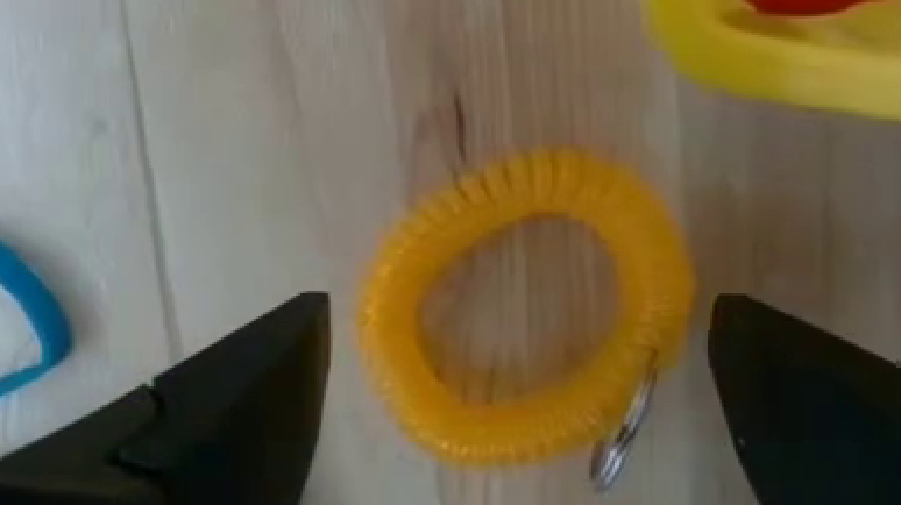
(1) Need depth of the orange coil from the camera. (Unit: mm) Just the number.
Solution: 122
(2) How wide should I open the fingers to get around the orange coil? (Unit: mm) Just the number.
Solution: 55
